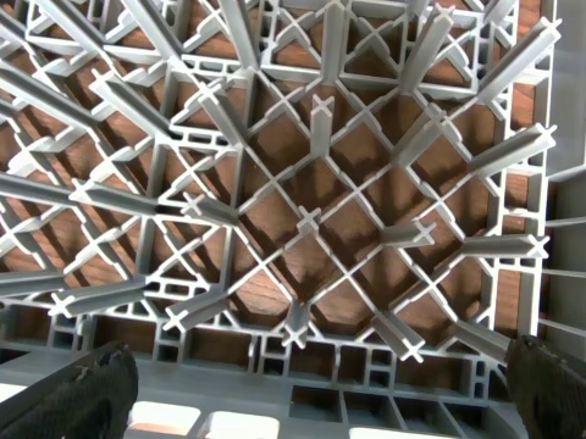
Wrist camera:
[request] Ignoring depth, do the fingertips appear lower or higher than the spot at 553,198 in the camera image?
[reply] lower
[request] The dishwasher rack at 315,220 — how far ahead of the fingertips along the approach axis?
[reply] 16.4 cm
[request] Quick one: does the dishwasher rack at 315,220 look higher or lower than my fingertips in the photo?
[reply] higher
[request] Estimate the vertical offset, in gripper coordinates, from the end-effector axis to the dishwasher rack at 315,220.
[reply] down: 4.3 cm
